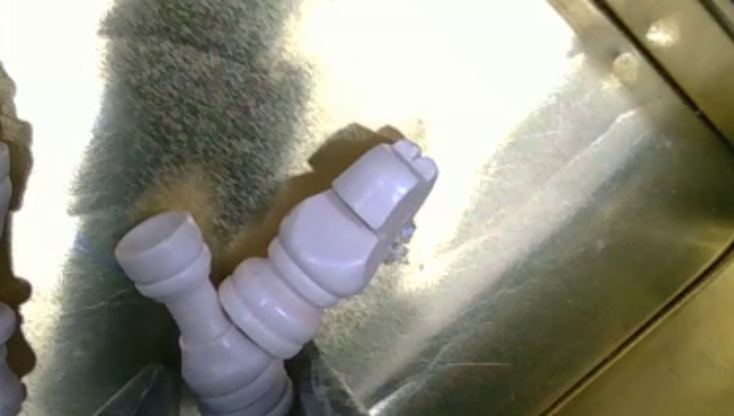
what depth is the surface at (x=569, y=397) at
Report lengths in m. roughly 0.156 m
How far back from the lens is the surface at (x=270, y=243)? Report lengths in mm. roughly 142 mm
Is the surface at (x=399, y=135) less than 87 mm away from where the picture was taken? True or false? false
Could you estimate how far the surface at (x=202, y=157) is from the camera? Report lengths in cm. roughly 13.6 cm
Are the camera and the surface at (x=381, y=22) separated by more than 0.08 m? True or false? true
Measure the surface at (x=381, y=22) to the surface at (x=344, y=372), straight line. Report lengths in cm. roughly 6.1 cm
